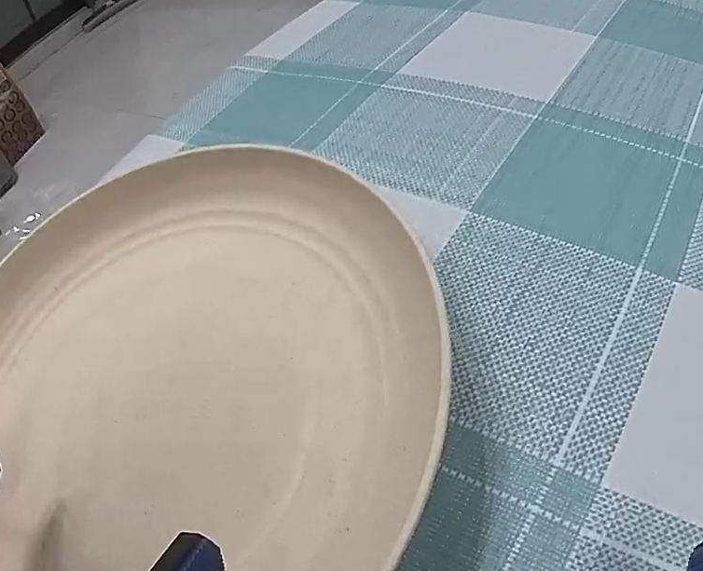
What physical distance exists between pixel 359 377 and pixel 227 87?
20.7cm

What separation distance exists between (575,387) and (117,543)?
0.455ft

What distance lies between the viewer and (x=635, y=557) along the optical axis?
11.1 cm

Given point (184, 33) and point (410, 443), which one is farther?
point (184, 33)

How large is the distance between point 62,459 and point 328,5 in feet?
0.998

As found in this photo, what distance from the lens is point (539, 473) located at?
0.130 m

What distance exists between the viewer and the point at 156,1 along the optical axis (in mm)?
1956

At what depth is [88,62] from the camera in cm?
172.4

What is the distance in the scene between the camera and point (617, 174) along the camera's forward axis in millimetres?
190

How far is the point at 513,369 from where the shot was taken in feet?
0.494

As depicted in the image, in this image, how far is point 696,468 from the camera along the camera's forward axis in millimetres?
120

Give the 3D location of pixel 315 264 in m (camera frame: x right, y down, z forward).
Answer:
(-0.012, -0.007, 0.186)

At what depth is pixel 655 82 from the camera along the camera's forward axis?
224 mm

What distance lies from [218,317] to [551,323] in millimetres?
104

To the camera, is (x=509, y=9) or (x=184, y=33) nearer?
(x=509, y=9)

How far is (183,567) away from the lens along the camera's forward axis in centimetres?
9.0

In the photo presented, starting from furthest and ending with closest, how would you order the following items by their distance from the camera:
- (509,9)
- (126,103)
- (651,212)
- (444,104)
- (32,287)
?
(126,103)
(509,9)
(444,104)
(32,287)
(651,212)

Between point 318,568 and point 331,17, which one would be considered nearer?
point 318,568

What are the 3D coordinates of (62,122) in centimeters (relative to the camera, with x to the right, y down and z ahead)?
(-84.2, -49.3, 145.2)

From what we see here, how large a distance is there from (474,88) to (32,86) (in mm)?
2088

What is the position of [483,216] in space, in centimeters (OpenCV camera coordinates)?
(4.4, -2.4, 19.0)

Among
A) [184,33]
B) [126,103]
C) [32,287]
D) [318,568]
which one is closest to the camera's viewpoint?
[318,568]

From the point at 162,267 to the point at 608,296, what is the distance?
15.0 centimetres
